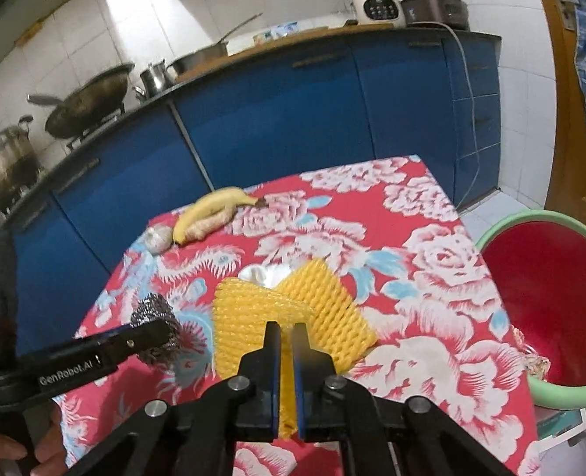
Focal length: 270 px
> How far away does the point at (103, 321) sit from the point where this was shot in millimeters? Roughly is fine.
Maybe 319 mm.
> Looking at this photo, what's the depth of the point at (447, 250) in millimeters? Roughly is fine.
The point at (447, 250) sits about 241 mm away.
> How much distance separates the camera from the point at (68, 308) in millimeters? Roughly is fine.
Depth: 613 mm.
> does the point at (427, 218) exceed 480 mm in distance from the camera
No
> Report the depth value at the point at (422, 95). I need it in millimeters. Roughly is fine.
Looks like 699 mm.
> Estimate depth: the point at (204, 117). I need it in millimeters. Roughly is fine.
Close to 554 mm.
